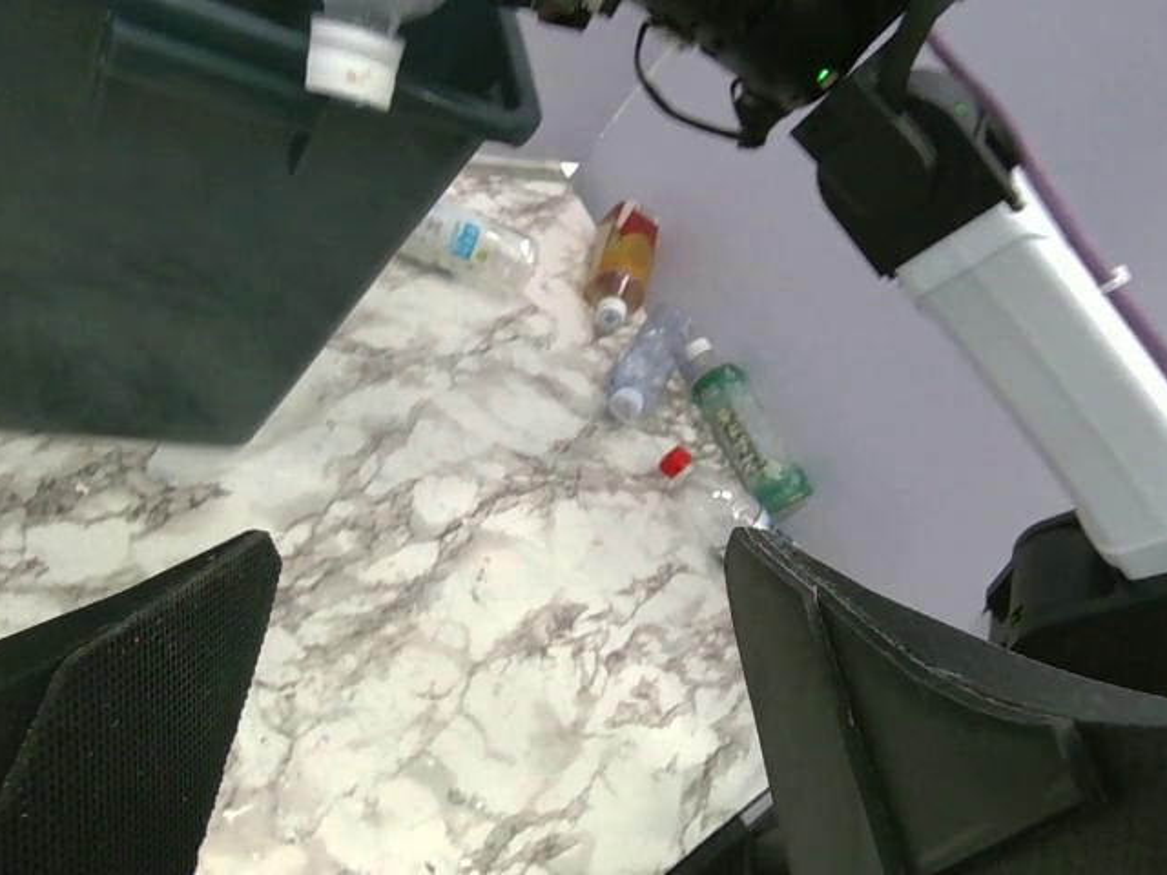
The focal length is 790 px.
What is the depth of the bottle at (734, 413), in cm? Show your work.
Physical size ~ 22.3 cm
Opposite edges: (691, 342), (792, 508)
Apparent size = sqrt((792 - 691)**2 + (508 - 342)**2) = 194 px
Depth = focal length * physical size / apparent size = 790 * 22.3 / 194 = 90.8 cm
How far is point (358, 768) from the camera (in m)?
0.510
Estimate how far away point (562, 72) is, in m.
0.889
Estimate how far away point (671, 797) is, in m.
0.633
